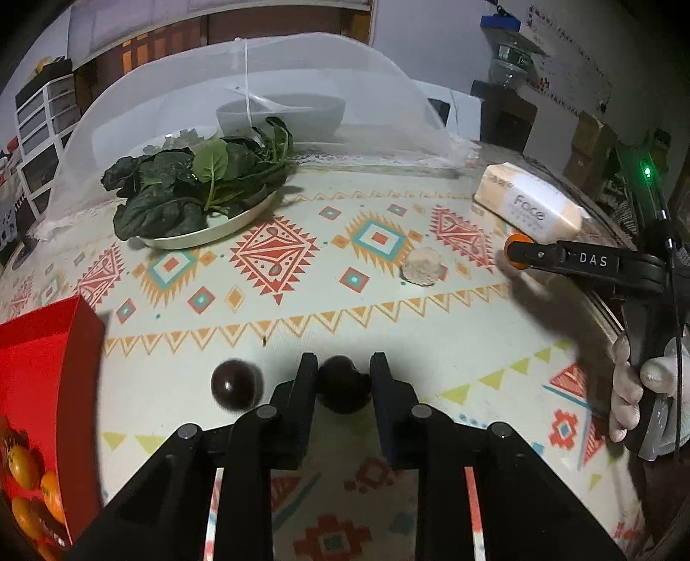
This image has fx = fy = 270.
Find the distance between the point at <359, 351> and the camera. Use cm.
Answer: 15.7 cm
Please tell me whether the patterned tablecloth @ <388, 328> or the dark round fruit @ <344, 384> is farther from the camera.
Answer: the patterned tablecloth
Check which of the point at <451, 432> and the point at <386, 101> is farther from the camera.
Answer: the point at <386, 101>
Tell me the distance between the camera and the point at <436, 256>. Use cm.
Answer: 18.2 cm
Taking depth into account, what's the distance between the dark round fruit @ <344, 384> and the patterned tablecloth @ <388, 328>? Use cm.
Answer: 7.1 cm
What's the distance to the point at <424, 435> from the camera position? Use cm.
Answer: 6.7 cm
